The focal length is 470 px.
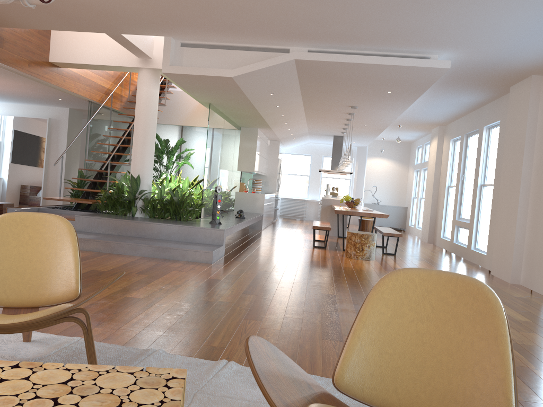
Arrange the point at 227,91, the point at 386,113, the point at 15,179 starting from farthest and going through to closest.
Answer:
the point at 15,179 > the point at 386,113 > the point at 227,91

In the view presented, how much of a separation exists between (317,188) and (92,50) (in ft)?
31.6

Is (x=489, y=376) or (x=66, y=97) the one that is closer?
(x=489, y=376)

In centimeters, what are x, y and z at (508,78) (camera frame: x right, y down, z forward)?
(316, -167, 628)

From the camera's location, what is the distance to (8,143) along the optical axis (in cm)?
1050

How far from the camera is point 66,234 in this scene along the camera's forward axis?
99.6 inches

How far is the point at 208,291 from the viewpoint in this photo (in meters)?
4.22

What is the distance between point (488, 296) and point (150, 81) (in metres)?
6.32

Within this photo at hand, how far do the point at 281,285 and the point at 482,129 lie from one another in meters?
5.31

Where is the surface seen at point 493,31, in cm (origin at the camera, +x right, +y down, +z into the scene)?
(220, -170, 464)

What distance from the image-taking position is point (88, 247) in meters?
5.82

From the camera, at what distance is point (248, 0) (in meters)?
4.40

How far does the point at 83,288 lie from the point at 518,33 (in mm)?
4730

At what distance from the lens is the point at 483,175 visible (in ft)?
26.5

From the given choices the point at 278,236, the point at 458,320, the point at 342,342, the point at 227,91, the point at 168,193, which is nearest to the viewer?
the point at 458,320

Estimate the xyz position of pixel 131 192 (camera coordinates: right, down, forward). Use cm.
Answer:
(-208, -16, 700)

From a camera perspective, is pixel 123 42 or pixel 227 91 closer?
pixel 123 42

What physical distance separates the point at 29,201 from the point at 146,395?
10.7 m

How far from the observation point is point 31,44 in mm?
6620

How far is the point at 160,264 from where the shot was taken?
17.6 feet

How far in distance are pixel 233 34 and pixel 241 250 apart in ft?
10.1

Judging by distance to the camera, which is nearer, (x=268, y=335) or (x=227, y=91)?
(x=268, y=335)

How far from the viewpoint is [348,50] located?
5.66 m
